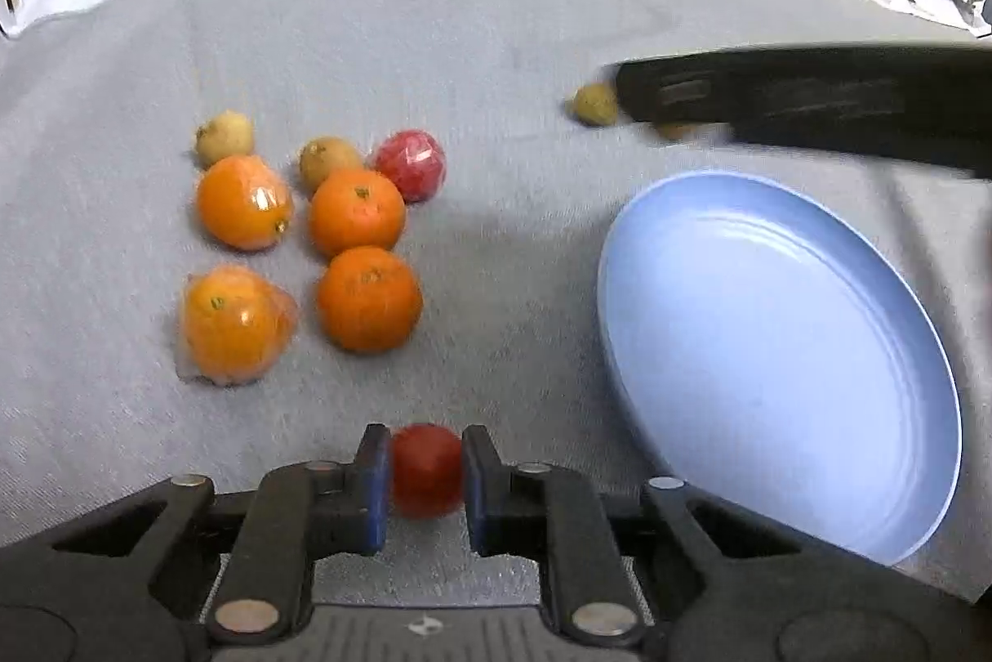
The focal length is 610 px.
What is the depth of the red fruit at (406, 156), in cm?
26.6
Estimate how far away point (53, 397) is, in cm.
18.7
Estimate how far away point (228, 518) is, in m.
0.089
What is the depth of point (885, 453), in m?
0.213
